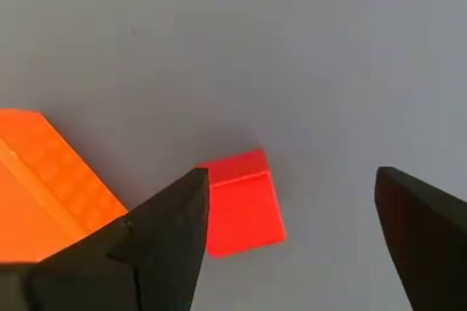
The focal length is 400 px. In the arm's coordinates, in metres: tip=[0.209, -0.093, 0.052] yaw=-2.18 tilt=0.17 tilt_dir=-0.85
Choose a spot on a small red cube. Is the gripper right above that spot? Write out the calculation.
Small red cube: at (245, 218)
Going straight down, the gripper lands at: (272, 132)
Error right in the image ≈ -0.012 m
Error up in the image ≈ -0.025 m
Image right, in the arm's axes = (cos(yaw), sin(yaw)) = (cos(-2.18), sin(-2.18)) = (-0.572, -0.820)
Image up, in the arm's axes = (-sin(yaw), cos(yaw)) = (0.820, -0.572)
Move = error right × image right + error up × image up = -0.012 × (-0.572, -0.820) + (-0.025) × (0.820, -0.572) = (-0.014, 0.024) m
New position = tip + move = (0.209, -0.093) + (-0.014, 0.024) = (0.195, -0.069) m
Length of the move = √((-0.014)² + 0.024²) = 0.028 m
Lined up (within 0.02 m)? 0.028 ≥ 0.02, so no
